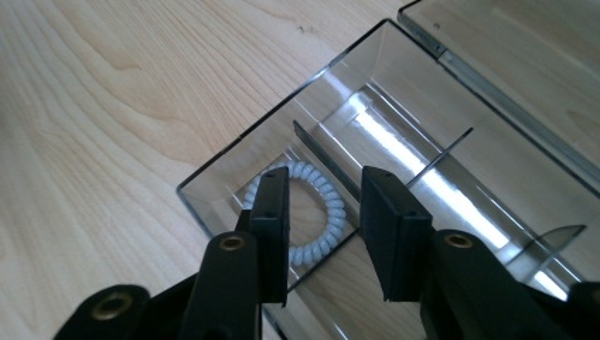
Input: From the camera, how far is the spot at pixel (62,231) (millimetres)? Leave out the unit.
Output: 181
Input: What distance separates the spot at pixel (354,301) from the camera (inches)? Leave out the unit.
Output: 6.0
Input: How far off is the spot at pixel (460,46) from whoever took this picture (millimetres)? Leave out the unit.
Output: 182
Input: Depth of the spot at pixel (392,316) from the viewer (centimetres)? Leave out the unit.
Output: 15.0
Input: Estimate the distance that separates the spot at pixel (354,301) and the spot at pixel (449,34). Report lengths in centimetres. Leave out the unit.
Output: 16.3
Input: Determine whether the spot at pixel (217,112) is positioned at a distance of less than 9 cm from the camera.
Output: No.
